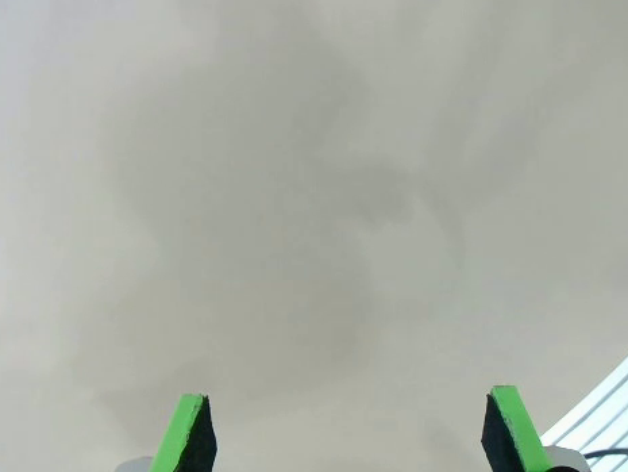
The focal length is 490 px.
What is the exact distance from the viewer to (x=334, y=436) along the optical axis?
12.20 inches

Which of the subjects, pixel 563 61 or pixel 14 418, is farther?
pixel 14 418

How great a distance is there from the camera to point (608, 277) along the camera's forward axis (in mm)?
281

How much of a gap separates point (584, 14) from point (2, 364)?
1.650 feet

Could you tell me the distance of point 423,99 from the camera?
0.935ft

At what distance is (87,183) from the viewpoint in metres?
0.312

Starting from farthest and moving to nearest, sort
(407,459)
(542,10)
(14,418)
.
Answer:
(14,418) → (407,459) → (542,10)

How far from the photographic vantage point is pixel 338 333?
30.3 centimetres

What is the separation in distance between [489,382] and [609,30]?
25.1 centimetres

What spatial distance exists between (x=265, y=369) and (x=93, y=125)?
20.2 centimetres

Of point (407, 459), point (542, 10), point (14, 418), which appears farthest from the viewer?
point (14, 418)

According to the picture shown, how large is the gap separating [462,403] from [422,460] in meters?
0.050

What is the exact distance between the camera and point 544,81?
27.5 centimetres

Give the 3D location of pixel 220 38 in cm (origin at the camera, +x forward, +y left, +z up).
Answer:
(29.4, 6.1, 12.6)

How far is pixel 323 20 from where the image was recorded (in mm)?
286

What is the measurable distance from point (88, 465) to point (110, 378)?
0.088 metres

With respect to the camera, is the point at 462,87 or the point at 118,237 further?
the point at 118,237

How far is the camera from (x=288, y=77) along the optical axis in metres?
0.292

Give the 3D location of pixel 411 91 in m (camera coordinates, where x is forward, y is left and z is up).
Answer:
(0.285, -0.058, 0.088)

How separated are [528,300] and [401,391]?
0.331 feet

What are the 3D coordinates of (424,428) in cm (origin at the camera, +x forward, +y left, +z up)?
(30.3, -7.3, -12.7)

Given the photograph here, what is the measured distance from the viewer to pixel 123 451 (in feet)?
1.078

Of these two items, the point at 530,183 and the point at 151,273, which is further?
the point at 151,273
